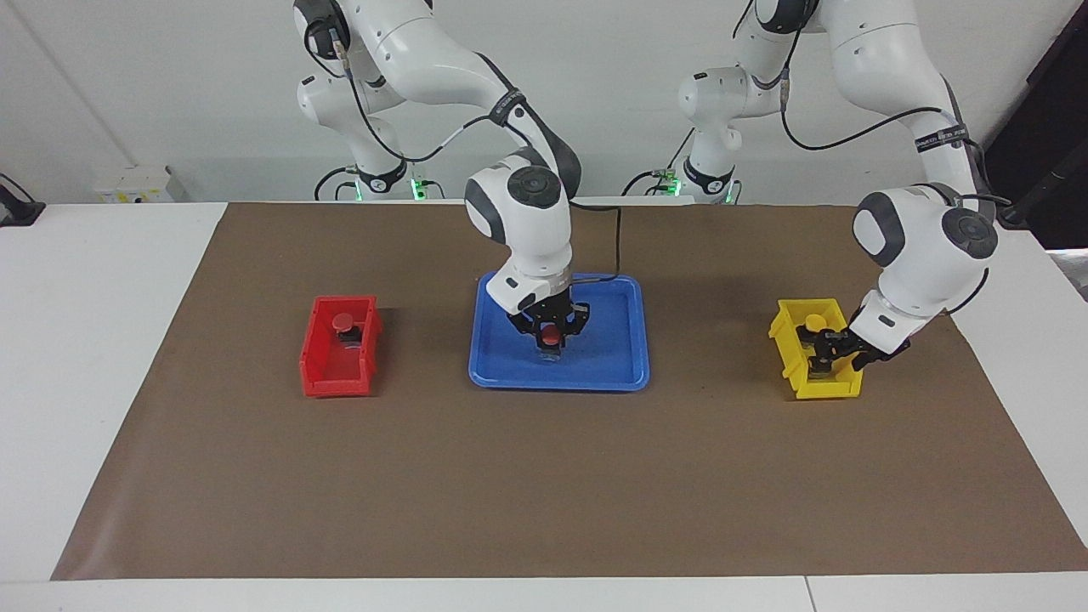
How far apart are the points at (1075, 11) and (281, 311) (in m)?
2.341
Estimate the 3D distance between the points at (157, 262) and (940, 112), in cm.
144.9
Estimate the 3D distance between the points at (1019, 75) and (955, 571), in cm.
172.8
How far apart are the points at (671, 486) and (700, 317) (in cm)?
35.8
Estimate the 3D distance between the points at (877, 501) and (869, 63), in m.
0.677
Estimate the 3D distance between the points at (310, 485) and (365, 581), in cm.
18.4
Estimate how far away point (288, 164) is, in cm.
186.7
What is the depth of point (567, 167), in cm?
74.6
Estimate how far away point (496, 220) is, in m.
0.698
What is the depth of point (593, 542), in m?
0.814
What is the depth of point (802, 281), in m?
1.123
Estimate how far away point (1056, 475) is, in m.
0.899
